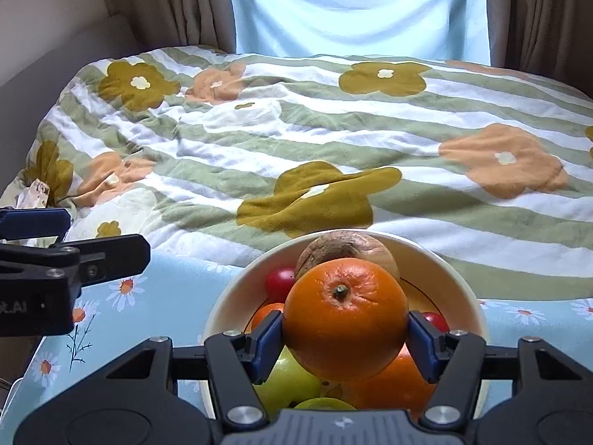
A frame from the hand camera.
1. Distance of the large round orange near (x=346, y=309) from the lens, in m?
0.117 m
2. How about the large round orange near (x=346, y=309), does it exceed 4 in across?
Nope
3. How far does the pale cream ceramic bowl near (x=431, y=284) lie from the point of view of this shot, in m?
0.247 m
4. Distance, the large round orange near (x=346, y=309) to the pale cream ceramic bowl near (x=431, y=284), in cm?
14.6 cm
